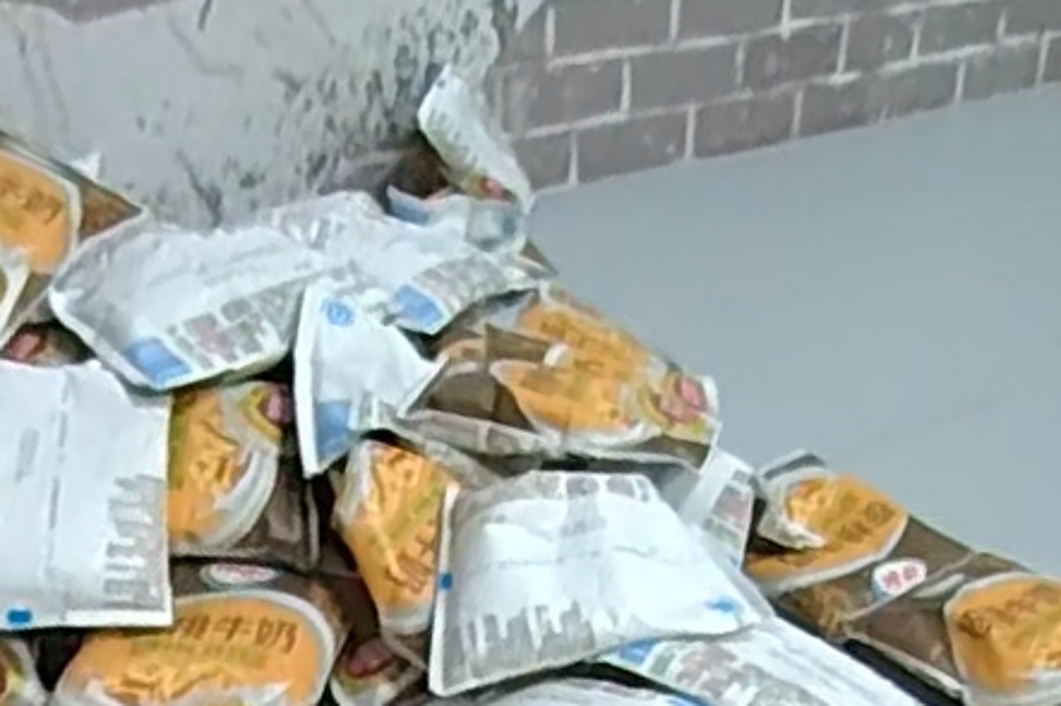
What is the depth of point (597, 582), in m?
0.551
